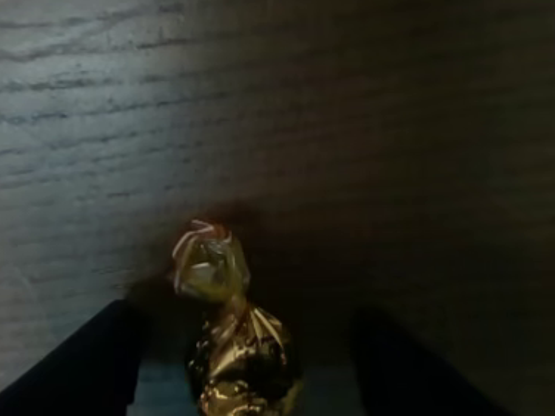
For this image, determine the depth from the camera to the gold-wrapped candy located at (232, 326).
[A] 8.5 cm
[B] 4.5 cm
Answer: [A]
